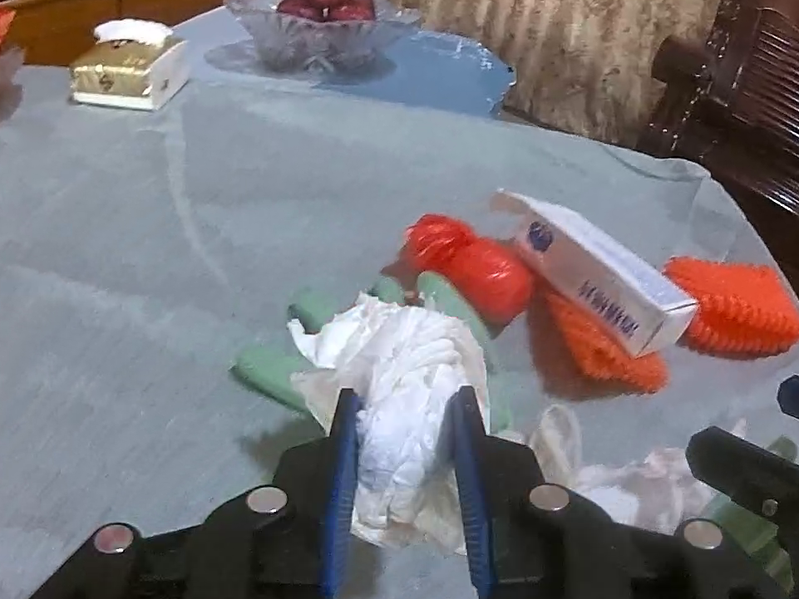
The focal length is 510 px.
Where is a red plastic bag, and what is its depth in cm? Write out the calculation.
Pixel: (490, 277)
Edges: (415, 223), (526, 306)
Apparent span = √((526 - 415)² + (306 - 223)²) = 139 px
Real span ≈ 7.7 cm
Distance = focal length · real span / apparent span = 510 · 7.7 / 139 = 28.3 cm
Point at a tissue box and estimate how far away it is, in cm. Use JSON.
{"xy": [130, 74], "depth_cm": 43.3}
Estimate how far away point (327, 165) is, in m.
0.406
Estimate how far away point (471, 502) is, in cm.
8.5
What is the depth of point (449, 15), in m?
2.202
